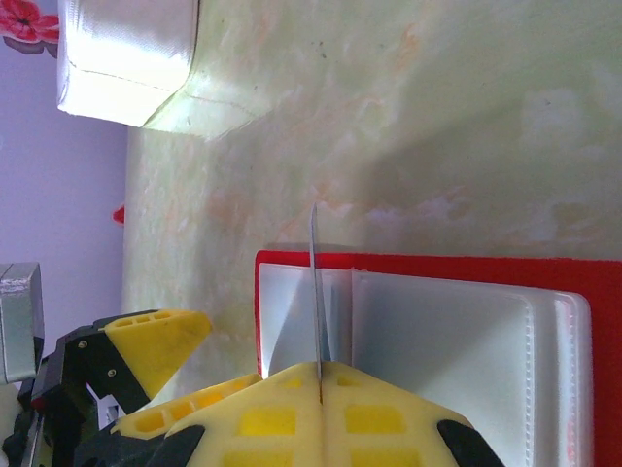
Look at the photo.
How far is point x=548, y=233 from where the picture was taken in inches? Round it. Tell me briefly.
Roughly 4in from the viewpoint.
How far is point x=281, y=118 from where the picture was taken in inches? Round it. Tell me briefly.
Roughly 8in from the viewpoint.
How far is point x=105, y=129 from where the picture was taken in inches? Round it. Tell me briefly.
Roughly 25in from the viewpoint.
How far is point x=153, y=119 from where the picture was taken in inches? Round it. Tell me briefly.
Roughly 17in from the viewpoint.
